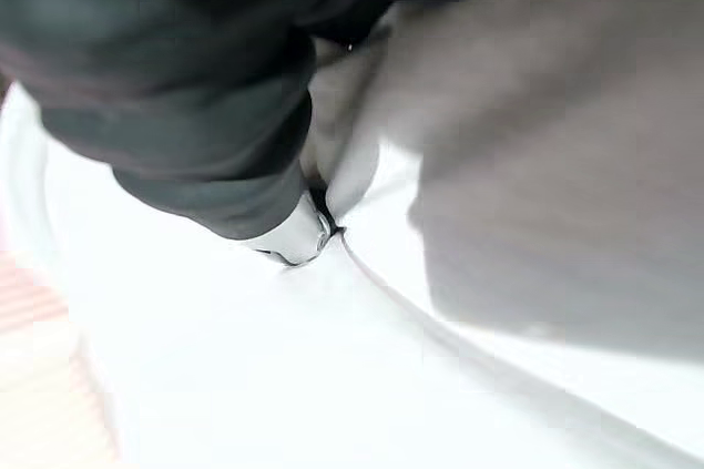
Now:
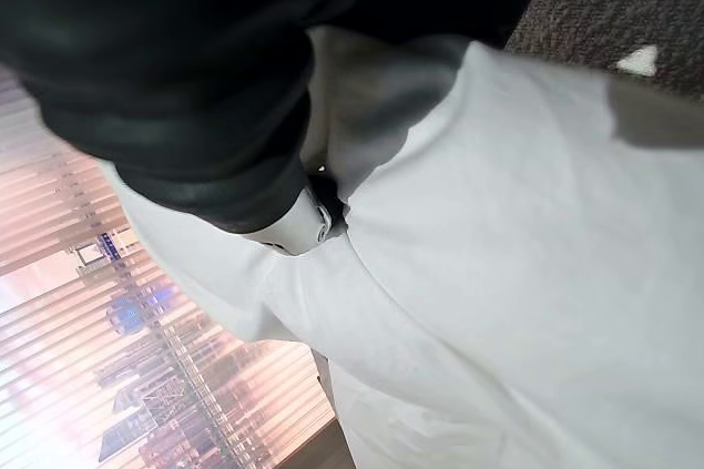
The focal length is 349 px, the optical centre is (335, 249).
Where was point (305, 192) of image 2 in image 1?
on the gripper
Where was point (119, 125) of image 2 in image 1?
on the gripper
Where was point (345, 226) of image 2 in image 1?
moved
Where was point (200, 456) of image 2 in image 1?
out of view
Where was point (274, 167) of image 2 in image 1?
on the gripper
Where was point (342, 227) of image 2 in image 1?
moved
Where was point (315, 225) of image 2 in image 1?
moved
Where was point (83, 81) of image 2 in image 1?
on the gripper
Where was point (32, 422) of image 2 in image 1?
out of view
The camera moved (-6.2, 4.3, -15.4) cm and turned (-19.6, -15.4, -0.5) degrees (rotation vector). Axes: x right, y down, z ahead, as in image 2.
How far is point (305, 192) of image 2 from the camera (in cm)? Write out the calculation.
In image 1: it moves with the camera, so can't triangulate
Estimated depth ~ 9.5 cm
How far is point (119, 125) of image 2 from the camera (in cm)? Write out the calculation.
In image 1: it moves with the camera, so can't triangulate
Estimated depth ~ 6.2 cm
